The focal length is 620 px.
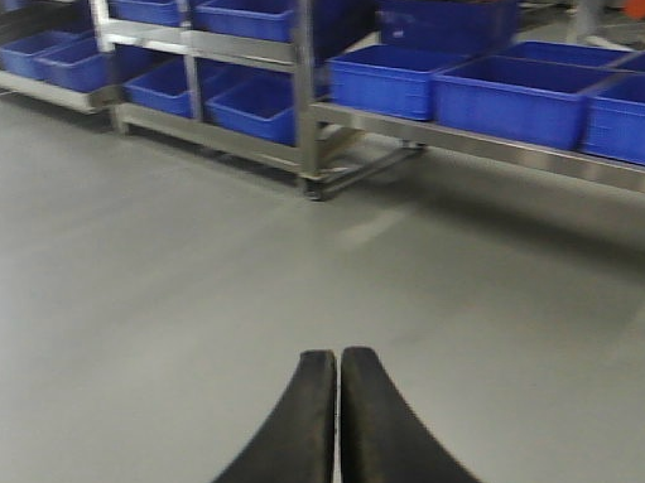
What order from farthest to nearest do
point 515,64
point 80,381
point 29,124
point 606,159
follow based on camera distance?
1. point 29,124
2. point 515,64
3. point 606,159
4. point 80,381

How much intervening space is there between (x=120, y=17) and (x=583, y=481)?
2876 mm

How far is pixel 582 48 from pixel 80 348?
75.70 inches

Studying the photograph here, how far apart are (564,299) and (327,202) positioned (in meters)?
1.02

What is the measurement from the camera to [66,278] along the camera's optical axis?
80.10 inches

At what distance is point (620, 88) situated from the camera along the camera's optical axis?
72.73 inches

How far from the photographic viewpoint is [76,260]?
2136mm

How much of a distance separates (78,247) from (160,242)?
0.28 meters

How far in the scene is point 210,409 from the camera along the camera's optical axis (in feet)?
4.80

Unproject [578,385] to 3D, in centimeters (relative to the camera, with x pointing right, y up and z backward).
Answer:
(61.0, -34.3, -148.6)

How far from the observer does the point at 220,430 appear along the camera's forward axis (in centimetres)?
140.0

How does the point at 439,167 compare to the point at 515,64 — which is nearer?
the point at 515,64

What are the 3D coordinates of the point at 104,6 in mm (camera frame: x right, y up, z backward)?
(-1069, 1154, -3100)

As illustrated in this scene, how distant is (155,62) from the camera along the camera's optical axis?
3.43 metres

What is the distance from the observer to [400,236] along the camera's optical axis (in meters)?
2.21

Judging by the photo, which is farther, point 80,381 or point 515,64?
point 515,64

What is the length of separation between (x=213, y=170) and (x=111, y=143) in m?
0.73

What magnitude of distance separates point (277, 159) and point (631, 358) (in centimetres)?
157.7

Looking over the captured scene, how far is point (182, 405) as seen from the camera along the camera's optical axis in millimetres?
1480

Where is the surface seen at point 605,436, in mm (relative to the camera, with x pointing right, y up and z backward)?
(606, -420, -1340)

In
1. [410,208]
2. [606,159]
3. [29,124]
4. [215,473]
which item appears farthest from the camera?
[29,124]

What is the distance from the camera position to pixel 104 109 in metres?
3.38
